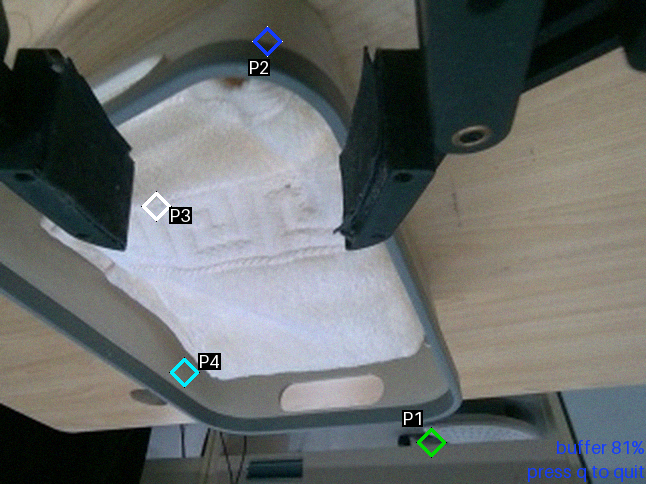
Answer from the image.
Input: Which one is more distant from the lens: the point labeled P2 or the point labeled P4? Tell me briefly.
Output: Probably the point labeled P4.
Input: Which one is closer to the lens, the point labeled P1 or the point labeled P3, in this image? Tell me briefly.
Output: The point labeled P3, by the look of it.
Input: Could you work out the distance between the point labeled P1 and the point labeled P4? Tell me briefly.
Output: Around 2049 millimeters, point to point.
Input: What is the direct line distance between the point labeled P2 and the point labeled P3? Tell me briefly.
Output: About 110 millimeters.
